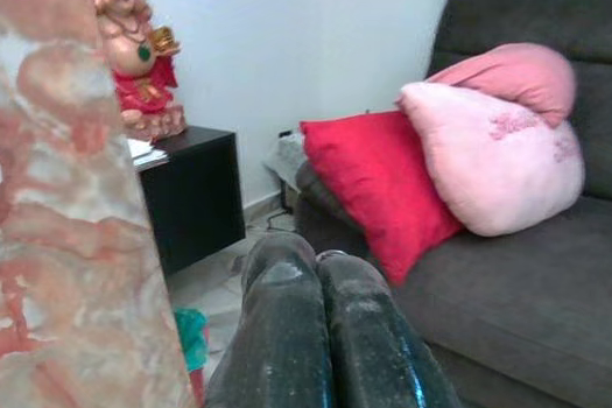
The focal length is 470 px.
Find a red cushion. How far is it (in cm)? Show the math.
Pixel: (366, 156)
Edges: (344, 207), (422, 155)
Span in pixels = sqrt((422 - 344)**2 + (207 - 155)**2) = 94 px
Actual span ~ 18.5 cm
Depth = focal length * actual span / span in pixels = 470 * 18.5 / 94 = 92.5 cm
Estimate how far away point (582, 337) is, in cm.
78.5
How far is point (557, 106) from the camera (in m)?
0.90
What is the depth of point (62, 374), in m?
0.51
